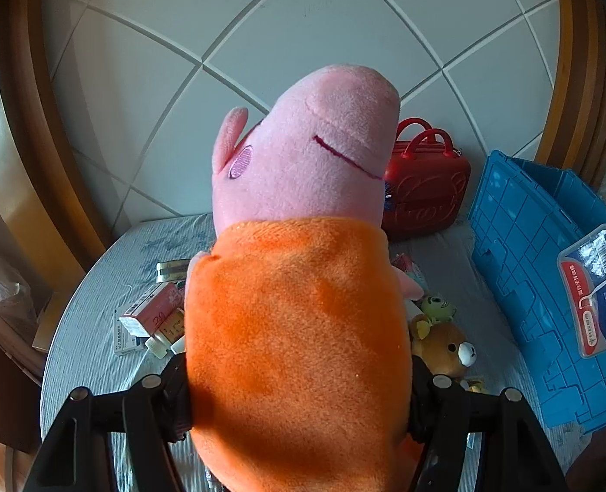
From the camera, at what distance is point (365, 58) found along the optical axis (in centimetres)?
50.7

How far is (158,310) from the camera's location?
0.44m

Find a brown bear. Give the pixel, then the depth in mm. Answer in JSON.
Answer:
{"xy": [442, 348], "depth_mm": 352}

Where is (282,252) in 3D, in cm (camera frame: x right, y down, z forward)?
(-0.6, 0.2, 8.3)

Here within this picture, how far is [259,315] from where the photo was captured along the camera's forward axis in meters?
0.08

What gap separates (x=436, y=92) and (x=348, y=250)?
719 mm

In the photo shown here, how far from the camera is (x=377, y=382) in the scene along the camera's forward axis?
6.7 centimetres

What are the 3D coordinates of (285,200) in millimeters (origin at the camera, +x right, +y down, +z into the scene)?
(-6, -15, 86)

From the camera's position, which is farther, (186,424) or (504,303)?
(504,303)

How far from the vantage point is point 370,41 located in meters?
0.48

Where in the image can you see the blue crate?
(525, 244)

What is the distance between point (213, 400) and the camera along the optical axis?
0.230 ft

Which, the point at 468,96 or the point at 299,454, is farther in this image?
the point at 468,96

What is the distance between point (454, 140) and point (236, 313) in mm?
822

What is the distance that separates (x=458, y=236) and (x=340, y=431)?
765 mm

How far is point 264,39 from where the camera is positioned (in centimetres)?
46.2

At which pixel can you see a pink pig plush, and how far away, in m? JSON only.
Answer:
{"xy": [299, 296], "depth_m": 0.077}

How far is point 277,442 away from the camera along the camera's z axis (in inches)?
2.43

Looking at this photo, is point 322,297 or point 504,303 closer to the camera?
point 322,297

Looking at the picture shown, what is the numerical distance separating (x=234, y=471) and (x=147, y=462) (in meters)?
0.03
